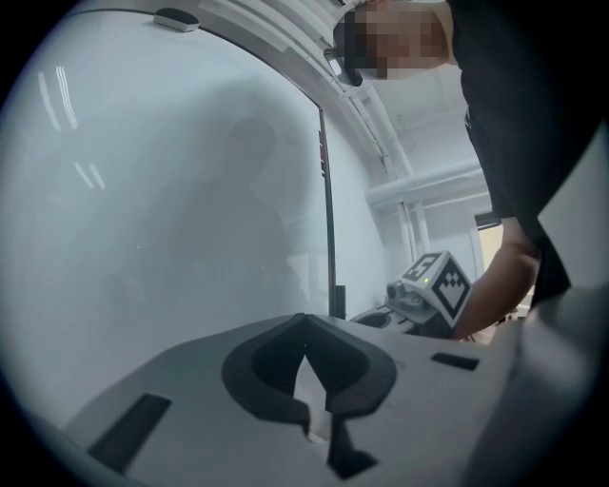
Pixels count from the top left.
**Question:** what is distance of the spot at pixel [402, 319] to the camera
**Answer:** ~136 millimetres

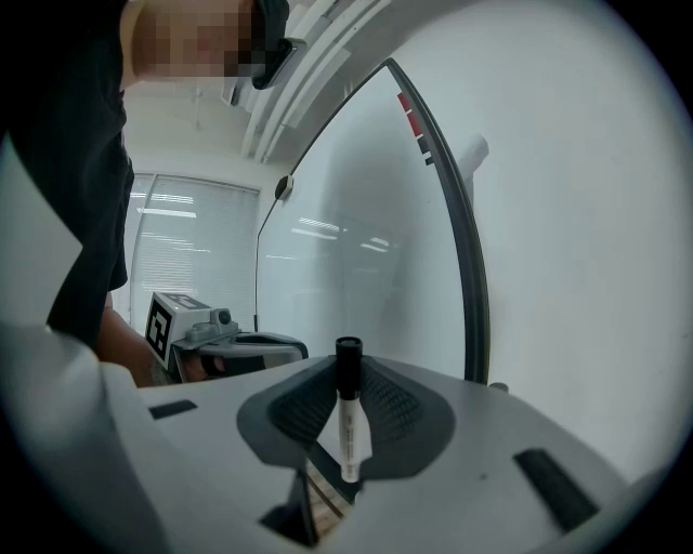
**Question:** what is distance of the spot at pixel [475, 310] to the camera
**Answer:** ~119 millimetres

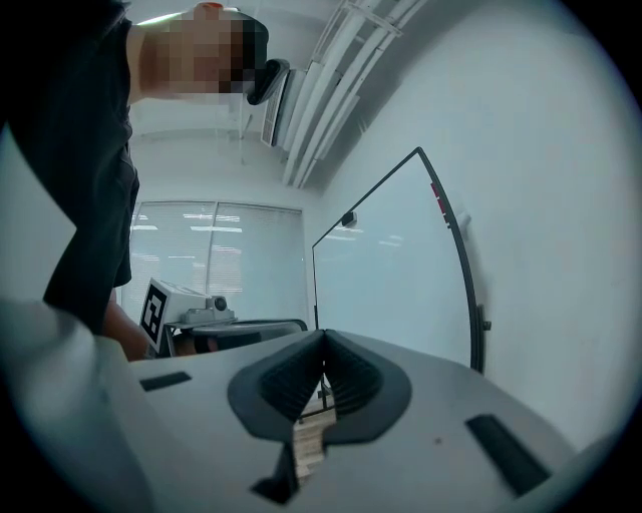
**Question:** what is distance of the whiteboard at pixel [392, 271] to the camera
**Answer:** ~593 millimetres

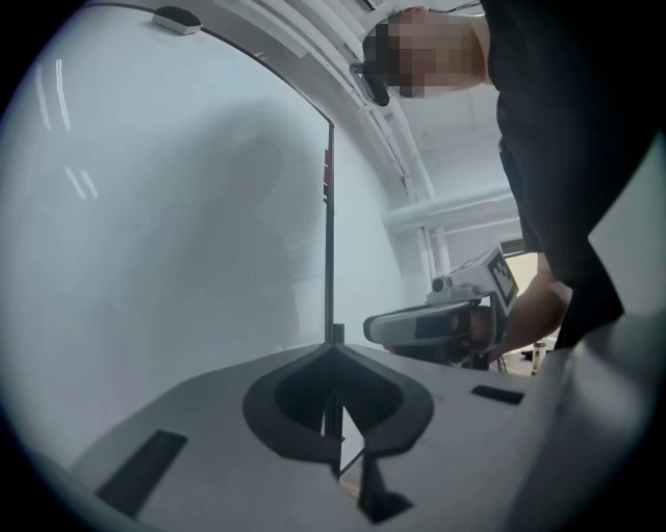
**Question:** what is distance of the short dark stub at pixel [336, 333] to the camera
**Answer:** ~265 millimetres

